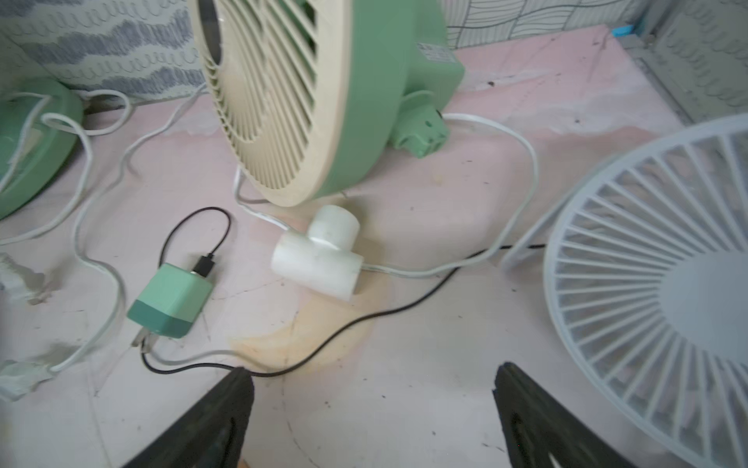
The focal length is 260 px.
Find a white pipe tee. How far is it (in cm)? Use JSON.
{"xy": [320, 250], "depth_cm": 18.4}
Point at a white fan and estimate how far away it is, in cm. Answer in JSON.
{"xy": [667, 291], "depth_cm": 11.6}
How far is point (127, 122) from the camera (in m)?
0.365
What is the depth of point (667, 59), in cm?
28.7
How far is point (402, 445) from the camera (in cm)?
16.3
